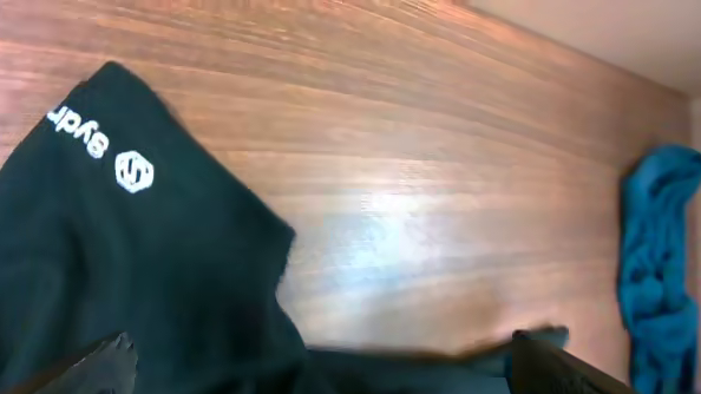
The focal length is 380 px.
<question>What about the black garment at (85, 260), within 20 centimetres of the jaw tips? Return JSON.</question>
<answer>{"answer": true}</answer>
